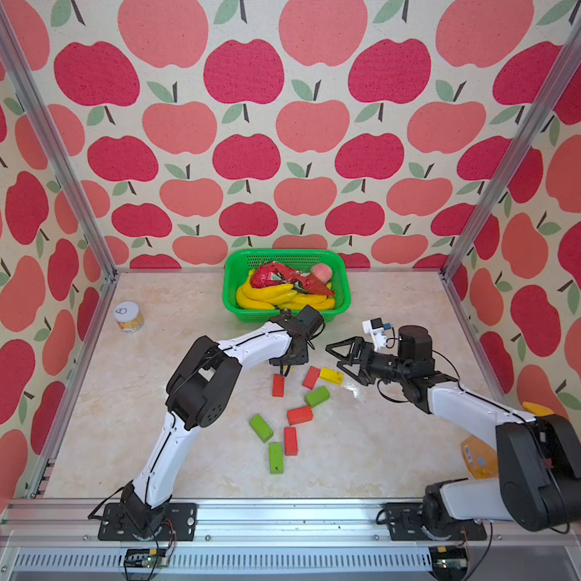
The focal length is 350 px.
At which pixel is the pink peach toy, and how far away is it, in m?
(323, 271), 1.138 m
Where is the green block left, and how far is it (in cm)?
(258, 424), 87.9 cm
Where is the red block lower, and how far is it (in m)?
(290, 434), 0.863 m
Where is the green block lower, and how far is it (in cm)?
(276, 458), 82.6 cm
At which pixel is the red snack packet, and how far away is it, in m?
(266, 274), 1.104 m
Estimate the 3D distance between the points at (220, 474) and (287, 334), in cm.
37.6
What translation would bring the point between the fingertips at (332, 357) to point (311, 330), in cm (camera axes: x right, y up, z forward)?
-5.5, 6.6, -3.0
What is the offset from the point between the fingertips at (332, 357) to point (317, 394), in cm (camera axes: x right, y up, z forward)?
-2.5, -10.8, 6.4
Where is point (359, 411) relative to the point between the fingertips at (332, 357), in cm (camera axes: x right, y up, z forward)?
8.1, -14.9, 5.5
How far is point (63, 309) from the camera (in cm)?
99.0
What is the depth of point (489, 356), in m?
1.076
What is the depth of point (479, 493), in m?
0.558
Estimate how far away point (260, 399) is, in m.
0.940
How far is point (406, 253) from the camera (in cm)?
122.6
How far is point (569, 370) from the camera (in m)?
0.778
